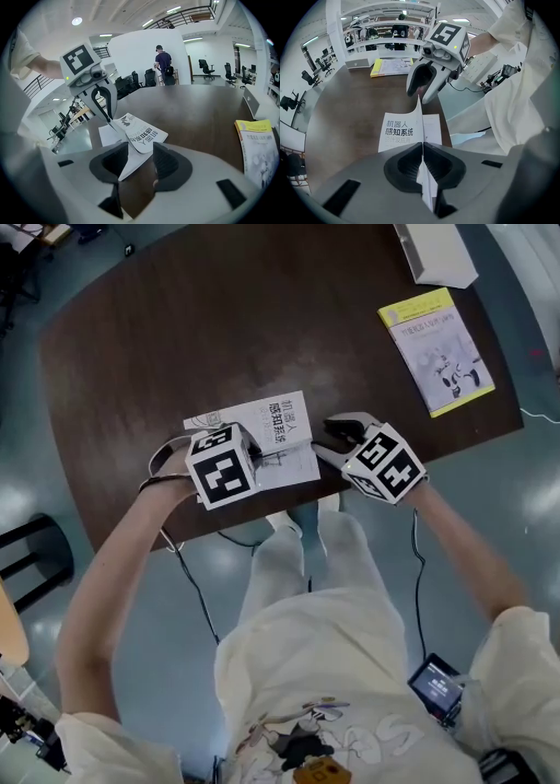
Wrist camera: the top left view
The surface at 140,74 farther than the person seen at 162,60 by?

4.9 feet

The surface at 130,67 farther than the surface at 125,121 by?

9.0 feet

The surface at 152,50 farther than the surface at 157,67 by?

1.3 feet

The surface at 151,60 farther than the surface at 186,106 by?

6.6 feet

